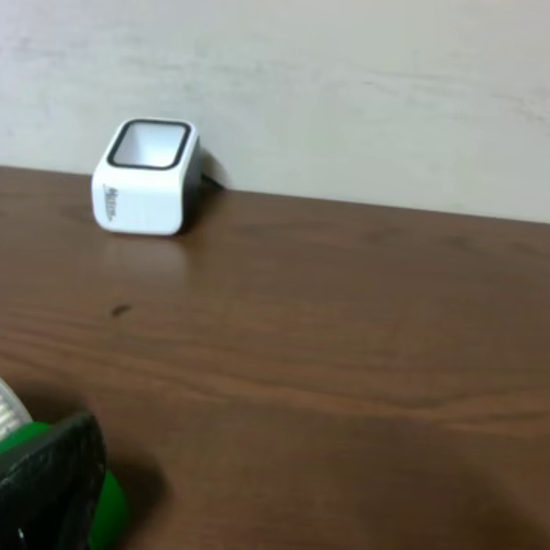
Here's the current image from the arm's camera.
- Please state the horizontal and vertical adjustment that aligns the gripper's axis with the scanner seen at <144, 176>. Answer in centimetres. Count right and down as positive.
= (-19.7, 4.3)
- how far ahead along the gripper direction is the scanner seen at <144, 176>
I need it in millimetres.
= 401
